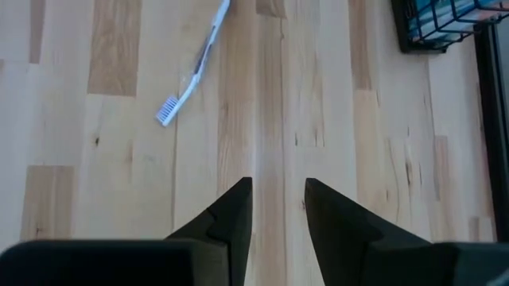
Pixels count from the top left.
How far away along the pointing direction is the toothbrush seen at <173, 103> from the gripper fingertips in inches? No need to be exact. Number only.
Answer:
7
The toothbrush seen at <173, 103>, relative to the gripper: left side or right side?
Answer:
left
